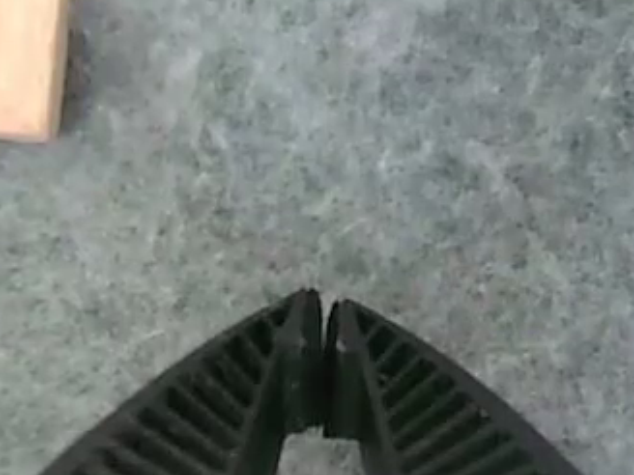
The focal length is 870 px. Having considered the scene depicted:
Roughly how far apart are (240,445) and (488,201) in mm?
60

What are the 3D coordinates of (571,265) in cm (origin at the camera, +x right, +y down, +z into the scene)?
(4.1, 0.5, 14.0)

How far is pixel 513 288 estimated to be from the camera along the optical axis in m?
0.14

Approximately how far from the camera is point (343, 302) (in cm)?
12.9

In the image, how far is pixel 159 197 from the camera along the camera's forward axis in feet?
0.43

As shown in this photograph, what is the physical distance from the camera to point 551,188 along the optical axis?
0.456 feet

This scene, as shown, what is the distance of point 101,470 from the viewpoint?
0.306 ft

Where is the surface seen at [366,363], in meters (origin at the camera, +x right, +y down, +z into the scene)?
(0.006, 0.016, 0.112)

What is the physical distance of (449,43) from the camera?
0.14m

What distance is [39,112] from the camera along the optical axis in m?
0.12

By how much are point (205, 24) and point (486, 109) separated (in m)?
0.05

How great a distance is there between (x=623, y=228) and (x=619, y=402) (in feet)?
0.09

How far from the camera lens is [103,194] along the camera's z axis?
0.13m

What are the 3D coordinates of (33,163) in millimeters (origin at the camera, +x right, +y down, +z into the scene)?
(-40, -11, 128)

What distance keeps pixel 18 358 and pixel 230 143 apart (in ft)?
0.14

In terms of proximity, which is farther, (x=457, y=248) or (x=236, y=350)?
(x=457, y=248)

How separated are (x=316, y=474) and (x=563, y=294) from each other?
0.158 feet

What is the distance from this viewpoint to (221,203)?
13.2cm

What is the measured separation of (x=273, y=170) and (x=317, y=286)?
0.74 inches
